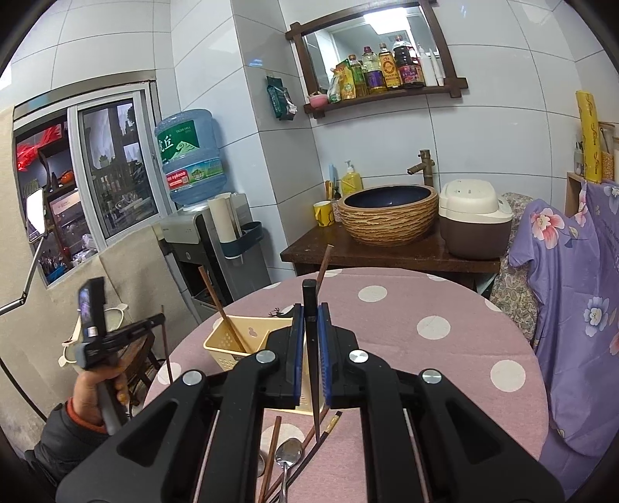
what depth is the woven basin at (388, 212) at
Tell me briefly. The estimated depth of the woven basin at (388, 212) from the camera is 687 mm.
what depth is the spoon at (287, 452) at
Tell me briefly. The estimated depth of the spoon at (287, 452) from the camera is 241 mm.
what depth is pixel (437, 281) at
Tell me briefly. The estimated depth of pixel (437, 281) from the camera is 537 mm.
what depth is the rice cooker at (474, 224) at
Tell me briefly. The estimated depth of the rice cooker at (474, 224) from the camera is 503 mm.
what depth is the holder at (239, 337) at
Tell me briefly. The estimated depth of the holder at (239, 337) from the camera is 341 mm.
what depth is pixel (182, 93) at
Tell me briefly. The estimated depth of pixel (182, 93) from the camera is 909 mm.
